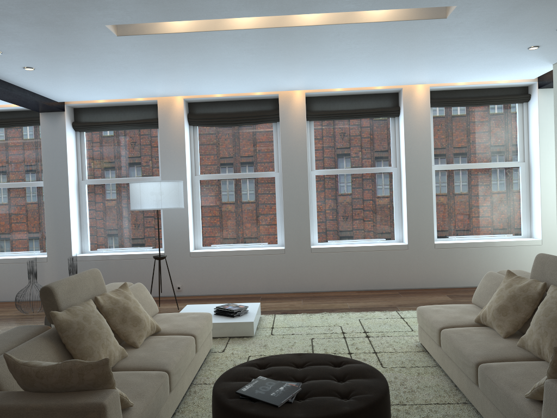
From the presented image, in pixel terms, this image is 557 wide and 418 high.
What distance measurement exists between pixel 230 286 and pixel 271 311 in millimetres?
1337

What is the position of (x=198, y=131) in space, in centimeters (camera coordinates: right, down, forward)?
(-128, -123, 767)

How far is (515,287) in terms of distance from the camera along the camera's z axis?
3.62 meters

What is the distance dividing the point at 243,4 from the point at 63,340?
278cm

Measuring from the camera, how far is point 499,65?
6028mm

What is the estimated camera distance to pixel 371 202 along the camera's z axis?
7550 mm

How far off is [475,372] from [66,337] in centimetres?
254

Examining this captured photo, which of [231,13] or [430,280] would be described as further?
[430,280]

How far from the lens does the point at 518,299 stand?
3509 mm

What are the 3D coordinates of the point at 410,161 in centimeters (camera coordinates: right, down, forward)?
(196, -71, 718)

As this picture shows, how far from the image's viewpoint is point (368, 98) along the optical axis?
24.5 ft

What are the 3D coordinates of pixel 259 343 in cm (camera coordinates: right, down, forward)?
(-19, 133, 479)

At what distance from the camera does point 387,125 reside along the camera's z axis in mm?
7548

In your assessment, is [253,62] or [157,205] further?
[157,205]

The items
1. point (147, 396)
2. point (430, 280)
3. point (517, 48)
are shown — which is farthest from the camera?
point (430, 280)

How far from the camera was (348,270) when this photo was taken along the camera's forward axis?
7260 millimetres

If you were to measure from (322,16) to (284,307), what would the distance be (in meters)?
3.65

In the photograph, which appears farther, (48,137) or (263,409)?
(48,137)

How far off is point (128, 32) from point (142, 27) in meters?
0.14

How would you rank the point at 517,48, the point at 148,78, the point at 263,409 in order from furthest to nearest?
the point at 148,78 > the point at 517,48 > the point at 263,409

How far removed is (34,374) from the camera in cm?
219

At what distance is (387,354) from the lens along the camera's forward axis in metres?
4.30

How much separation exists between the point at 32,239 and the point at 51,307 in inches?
208
